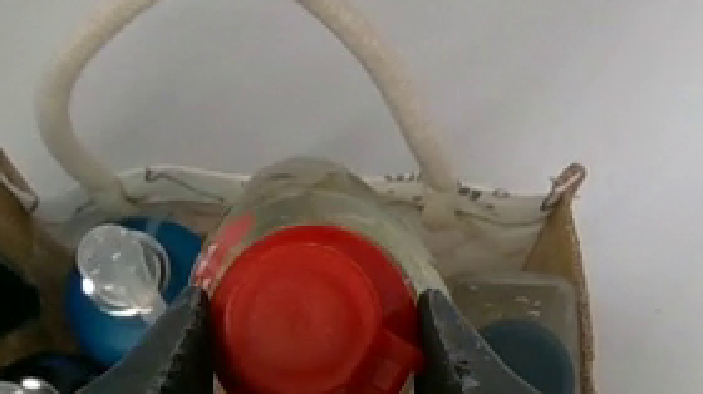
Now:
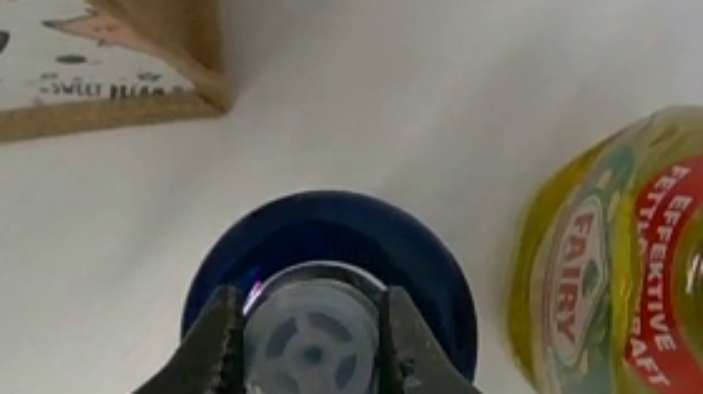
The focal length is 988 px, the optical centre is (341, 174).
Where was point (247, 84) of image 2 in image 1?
out of view
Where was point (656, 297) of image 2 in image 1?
out of view
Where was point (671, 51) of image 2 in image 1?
out of view
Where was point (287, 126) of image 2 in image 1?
out of view
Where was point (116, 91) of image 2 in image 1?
out of view
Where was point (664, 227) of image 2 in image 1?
out of view
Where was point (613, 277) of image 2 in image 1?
out of view
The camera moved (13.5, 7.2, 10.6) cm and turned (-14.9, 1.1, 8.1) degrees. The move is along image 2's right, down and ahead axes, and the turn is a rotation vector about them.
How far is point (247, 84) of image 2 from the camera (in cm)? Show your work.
Match in image 1: out of view, so can't triangulate
Depth by eye ≈ 36.1 cm
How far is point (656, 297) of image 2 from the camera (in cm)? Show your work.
Match in image 1: out of view, so can't triangulate
Depth by eye ≈ 18.5 cm
